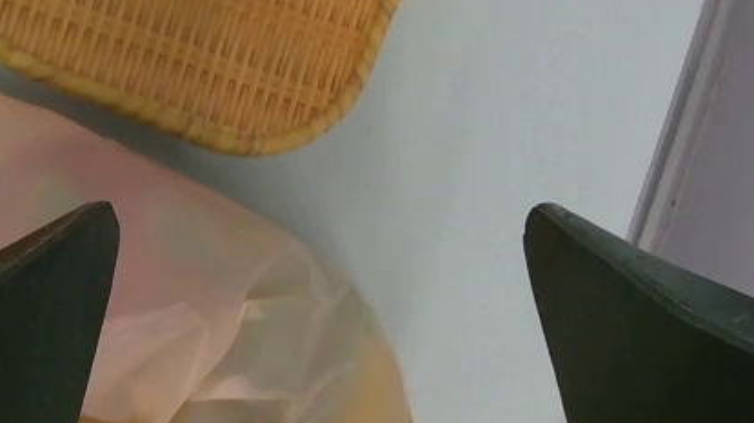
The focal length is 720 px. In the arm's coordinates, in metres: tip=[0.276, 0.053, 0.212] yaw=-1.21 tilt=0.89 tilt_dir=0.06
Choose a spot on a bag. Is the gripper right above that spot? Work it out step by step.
Bag: at (189, 398)
Where the gripper would land: (175, 142)
Error right in the picture ≈ -0.012 m
Error up in the picture ≈ -0.072 m
Picture right, in the arm's axes = (cos(yaw), sin(yaw)) = (cos(-1.21), sin(-1.21)) = (0.353, -0.936)
Picture up, in the arm's axes = (-sin(yaw), cos(yaw)) = (0.936, 0.353)
Move = error right × picture right + error up × picture up = -0.012 × (0.353, -0.936) + (-0.072) × (0.936, 0.353) = (-0.072, -0.014) m
New position = tip + move = (0.276, 0.053) + (-0.072, -0.014) = (0.204, 0.039) m
Distance to move = √((-0.072)² + (-0.014)²) = 0.073 m
Lined up (within 0.02 m)? 0.073 ≥ 0.02, so no
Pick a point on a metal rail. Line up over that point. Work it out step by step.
Metal rail: at (724, 53)
Where the gripper would land: (175, 142)
Error right in the picture ≈ 0.368 m
Error up in the picture ≈ 0.044 m
Picture right, in the arm's axes = (cos(yaw), sin(yaw)) = (cos(-1.21), sin(-1.21)) = (0.353, -0.936)
Picture up, in the arm's axes = (-sin(yaw), cos(yaw)) = (0.936, 0.353)
Move = error right × picture right + error up × picture up = 0.368 × (0.353, -0.936) + 0.044 × (0.936, 0.353) = (0.171, -0.329) m
New position = tip + move = (0.276, 0.053) + (0.171, -0.329) = (0.447, -0.276) m
Distance to move = √(0.171² + (-0.329)²) = 0.371 m
Lined up to begin with (within 0.02 m)? 0.371 ≥ 0.02, so no
